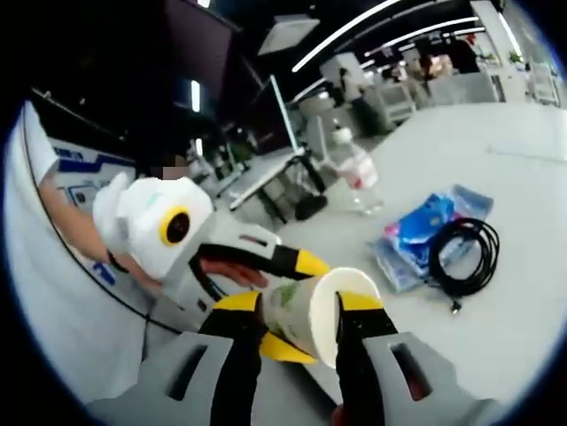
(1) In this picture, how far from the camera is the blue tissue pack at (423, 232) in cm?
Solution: 21.8 cm
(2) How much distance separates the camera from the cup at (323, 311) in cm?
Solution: 9.2 cm
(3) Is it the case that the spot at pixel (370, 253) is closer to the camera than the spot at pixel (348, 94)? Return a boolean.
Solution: true
